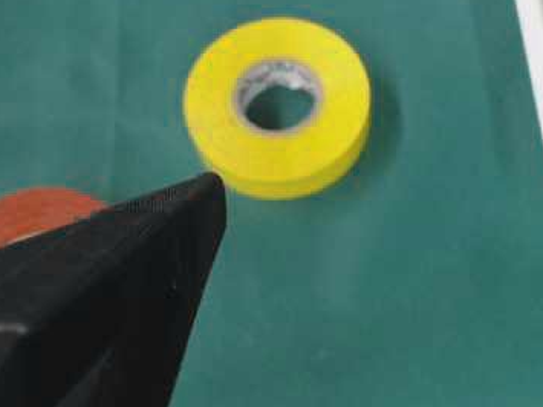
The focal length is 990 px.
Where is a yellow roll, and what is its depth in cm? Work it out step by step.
Position in the image: (294, 52)
Edges: (184, 108), (369, 108)
Apparent span = 369 - 184 = 185 px
Real span: about 7.2 cm
Depth = focal length * real span / apparent span = 990 * 7.2 / 185 = 38.5 cm
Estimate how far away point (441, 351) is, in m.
0.364
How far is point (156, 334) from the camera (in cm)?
13.1
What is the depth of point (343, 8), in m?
0.429
